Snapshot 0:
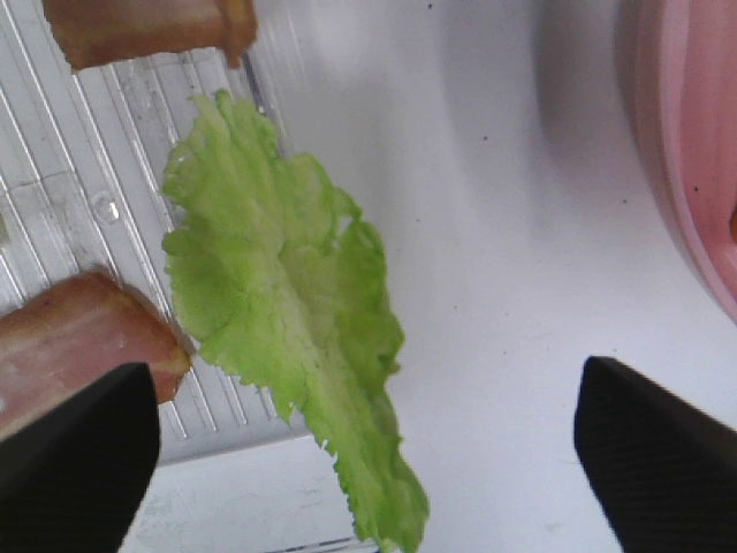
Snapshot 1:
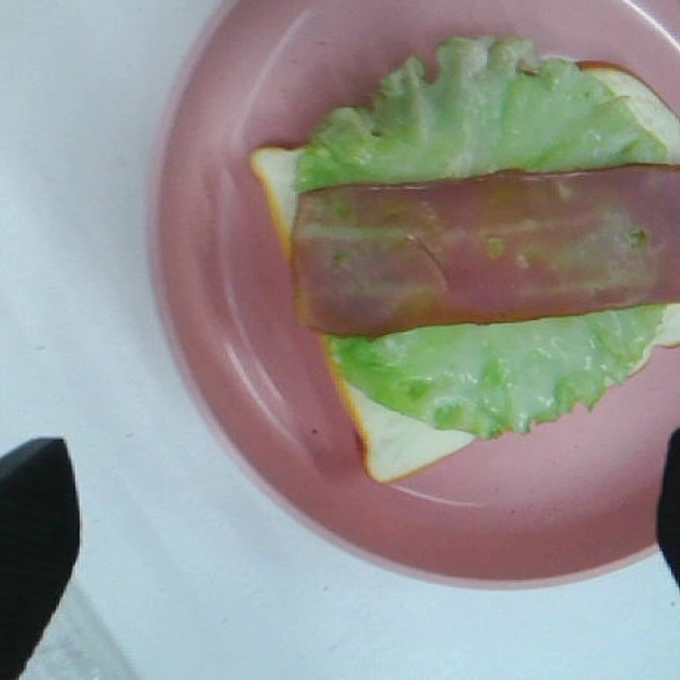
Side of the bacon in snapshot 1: right.
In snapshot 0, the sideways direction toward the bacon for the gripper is left.
